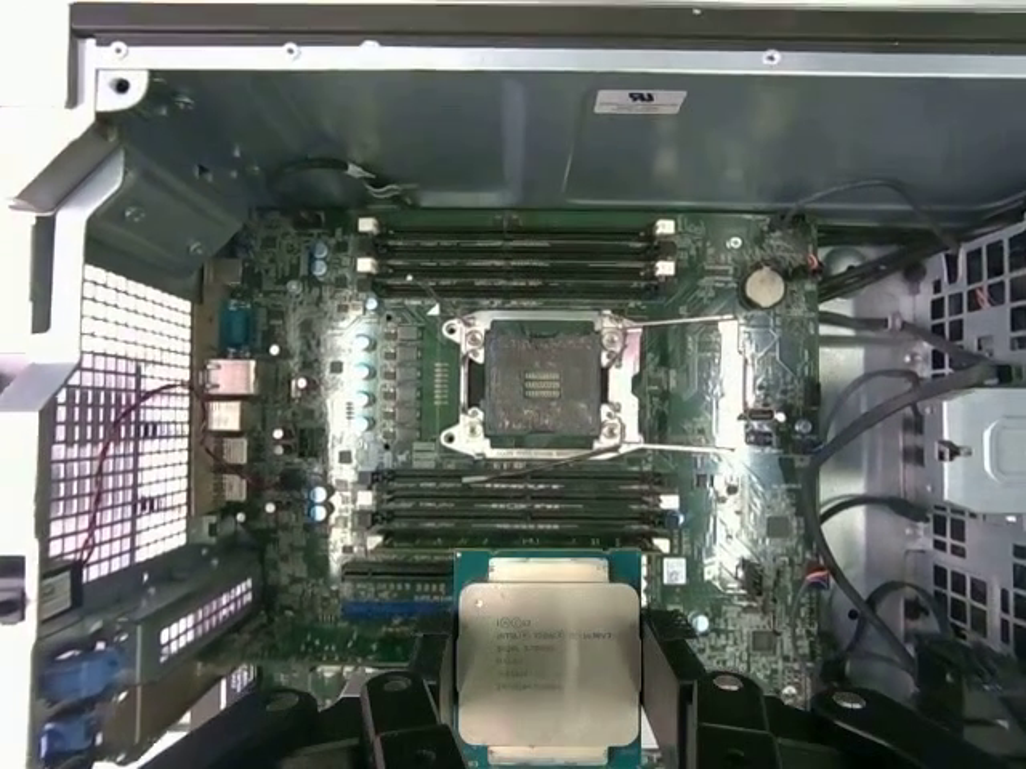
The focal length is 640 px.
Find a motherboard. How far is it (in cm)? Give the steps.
Position in the image: (440, 383)
Edges: (220, 453), (781, 457)
Size in pixels = √((781 - 220)² + (457 - 453)²) = 561 px
True size ≈ 28.4 cm
Depth = focal length · true size / size in pixels = 640 · 28.4 / 561 = 32.4 cm
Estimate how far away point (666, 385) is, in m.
0.328
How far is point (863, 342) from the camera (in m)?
0.343
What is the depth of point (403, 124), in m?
0.234
